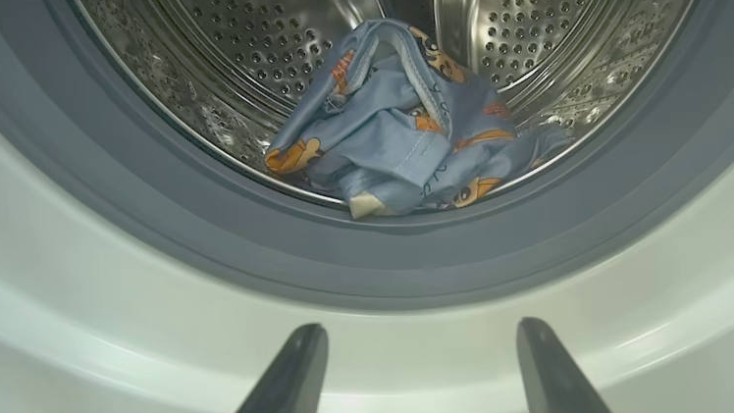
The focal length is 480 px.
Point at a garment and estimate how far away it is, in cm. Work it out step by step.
Pixel: (397, 141)
Endpoints: (314, 80), (484, 194)
Span in the image = sqrt((484 - 314)^2 + (194 - 80)^2) = 205 px
Actual span ≈ 12.5 cm
Distance = focal length * actual span / span in the image = 480 * 12.5 / 205 = 29.3 cm
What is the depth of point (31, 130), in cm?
17.6
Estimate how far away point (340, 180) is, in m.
0.28
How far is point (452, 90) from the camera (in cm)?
29.2
